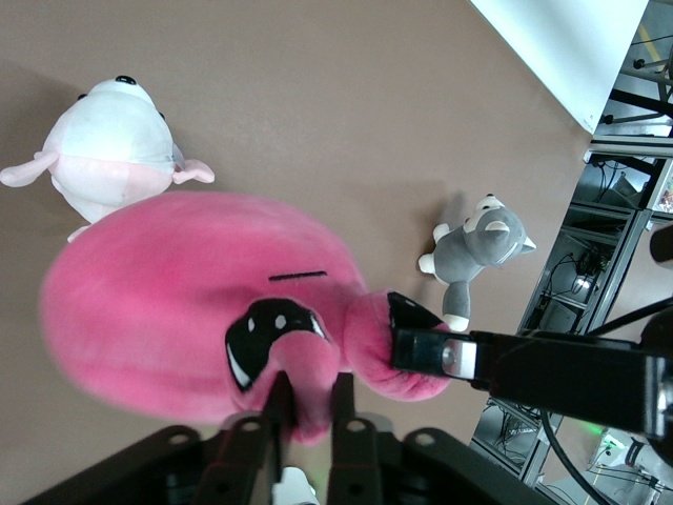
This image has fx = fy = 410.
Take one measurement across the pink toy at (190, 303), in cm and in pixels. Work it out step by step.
True size ≈ 19.6 cm
Opposite edges: (45, 279), (390, 338)
Apparent size = √((390 - 45)² + (338 - 279)²) = 350 px
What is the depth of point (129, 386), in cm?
19.8
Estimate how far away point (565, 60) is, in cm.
93.5
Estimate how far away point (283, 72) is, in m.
0.563
